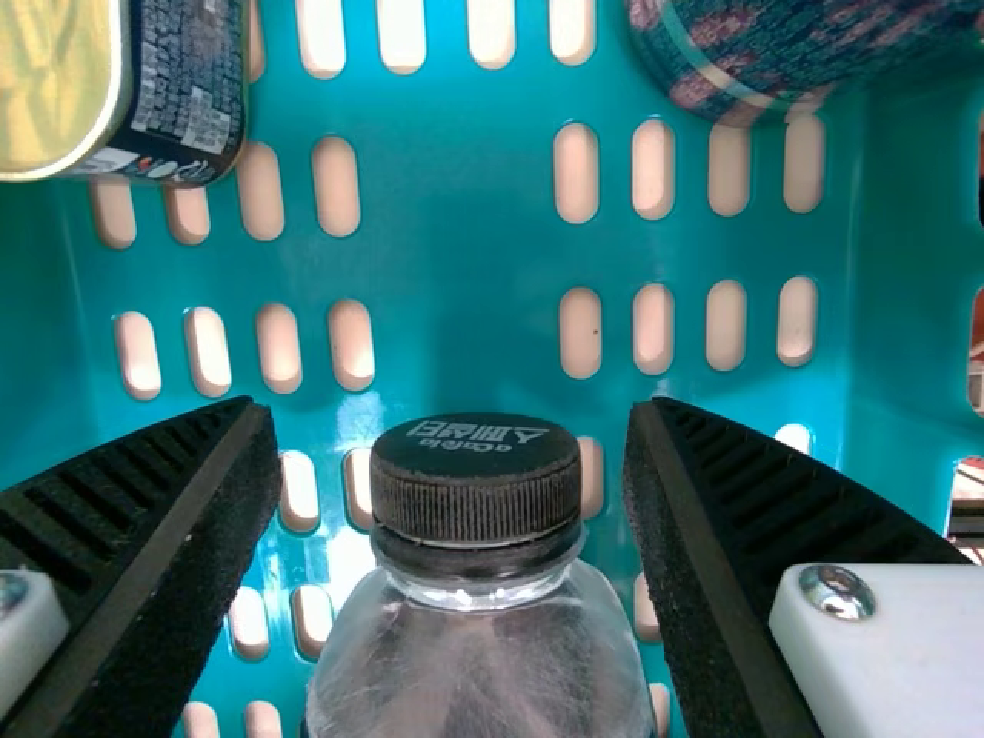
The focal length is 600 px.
Prompt: Edge to edge, how wide is the black cap?
1) 37 mm
2) 62 mm
Response: 1

Prompt: Please report the distance between the lens and the black cap.
1) 141 mm
2) 64 mm
3) 43 mm
4) 95 mm
Response: 4

Prompt: If you measured straight from the can at 128,88 to the black cap at 477,491 with a ruler, what would you get?
1) 82 mm
2) 57 mm
3) 118 mm
Response: 1

